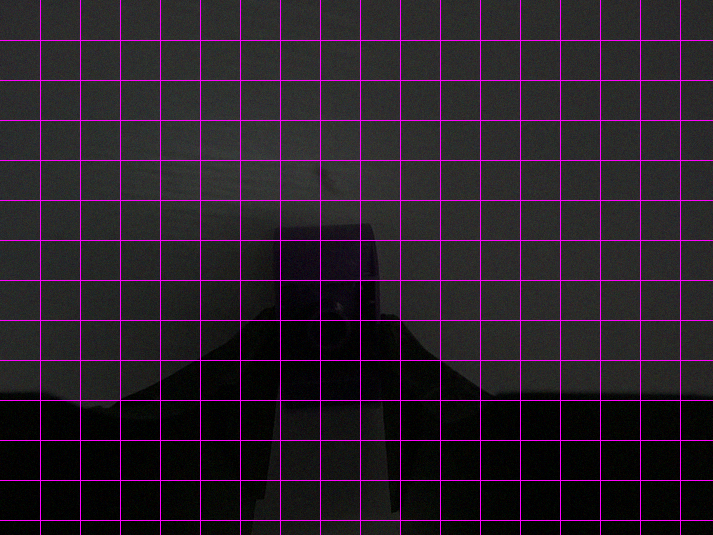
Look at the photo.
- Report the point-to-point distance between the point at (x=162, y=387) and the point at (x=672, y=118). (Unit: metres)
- ~0.208 m
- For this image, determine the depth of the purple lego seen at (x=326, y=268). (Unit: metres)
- ~0.130 m
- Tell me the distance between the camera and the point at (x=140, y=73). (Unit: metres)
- ~0.139 m
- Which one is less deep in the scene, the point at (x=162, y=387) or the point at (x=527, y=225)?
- The point at (x=162, y=387)
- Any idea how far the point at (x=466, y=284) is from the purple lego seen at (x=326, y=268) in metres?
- ~0.062 m
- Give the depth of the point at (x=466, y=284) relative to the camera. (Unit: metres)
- ~0.165 m
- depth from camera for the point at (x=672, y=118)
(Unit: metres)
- ~0.175 m
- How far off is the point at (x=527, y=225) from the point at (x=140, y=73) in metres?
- ~0.146 m
